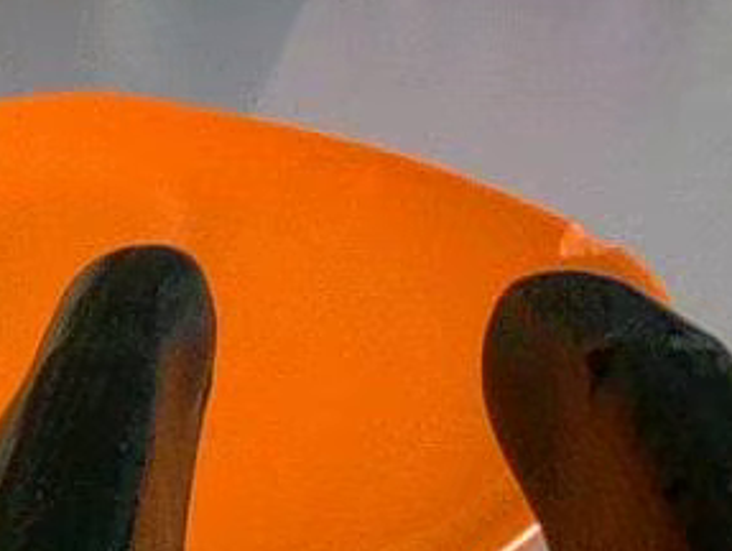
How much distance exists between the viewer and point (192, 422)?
9.4 centimetres

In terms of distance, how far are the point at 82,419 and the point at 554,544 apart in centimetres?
4.7

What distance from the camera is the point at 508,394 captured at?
0.102m

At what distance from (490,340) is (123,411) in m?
0.046

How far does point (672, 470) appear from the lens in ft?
0.234

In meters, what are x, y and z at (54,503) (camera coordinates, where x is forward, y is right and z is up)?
(0.062, -0.019, -0.014)

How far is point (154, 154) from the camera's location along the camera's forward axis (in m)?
0.299

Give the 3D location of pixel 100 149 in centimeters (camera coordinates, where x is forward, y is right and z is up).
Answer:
(30.1, -7.9, 3.8)

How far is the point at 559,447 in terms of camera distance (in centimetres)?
9.0

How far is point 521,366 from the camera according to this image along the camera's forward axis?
0.098 meters

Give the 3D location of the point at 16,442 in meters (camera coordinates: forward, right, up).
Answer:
(0.068, -0.023, -0.011)

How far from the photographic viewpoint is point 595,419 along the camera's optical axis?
0.081 m

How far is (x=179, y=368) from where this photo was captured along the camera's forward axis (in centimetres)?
8.2

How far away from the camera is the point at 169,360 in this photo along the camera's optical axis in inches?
3.12
